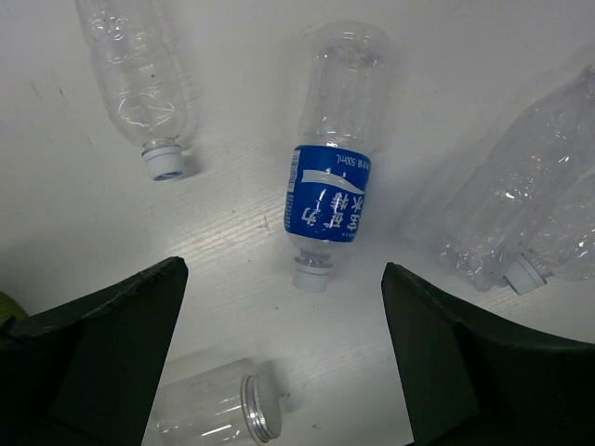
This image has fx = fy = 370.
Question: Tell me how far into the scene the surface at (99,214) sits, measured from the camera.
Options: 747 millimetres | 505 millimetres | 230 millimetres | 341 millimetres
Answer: 341 millimetres

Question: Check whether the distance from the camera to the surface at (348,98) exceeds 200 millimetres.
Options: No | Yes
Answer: Yes

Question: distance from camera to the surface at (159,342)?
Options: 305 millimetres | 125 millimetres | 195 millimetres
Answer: 125 millimetres

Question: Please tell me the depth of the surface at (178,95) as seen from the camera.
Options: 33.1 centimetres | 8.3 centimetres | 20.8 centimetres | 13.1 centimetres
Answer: 33.1 centimetres

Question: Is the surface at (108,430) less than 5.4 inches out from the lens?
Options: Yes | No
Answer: Yes

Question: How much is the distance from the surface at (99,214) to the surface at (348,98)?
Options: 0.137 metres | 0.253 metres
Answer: 0.253 metres

